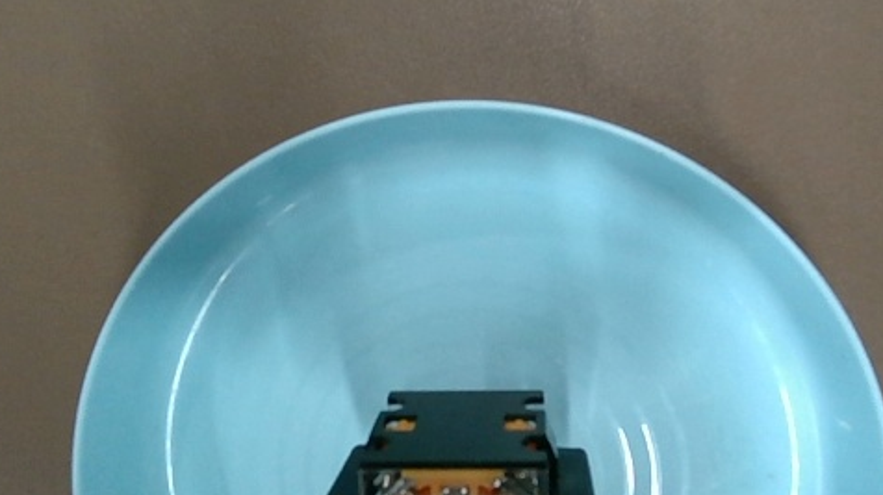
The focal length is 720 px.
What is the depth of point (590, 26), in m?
0.165
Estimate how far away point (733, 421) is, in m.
0.171
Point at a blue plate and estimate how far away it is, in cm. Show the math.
Pixel: (462, 243)
Edge pixels: (108, 320), (874, 378)
Apparent size = sqrt((874 - 108)**2 + (378 - 320)**2) = 768 px
Real size ~ 16.8 cm
Distance from the camera = focal length * real size / apparent size = 720 * 16.8 / 768 = 15.8 cm
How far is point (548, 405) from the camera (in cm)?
17.5
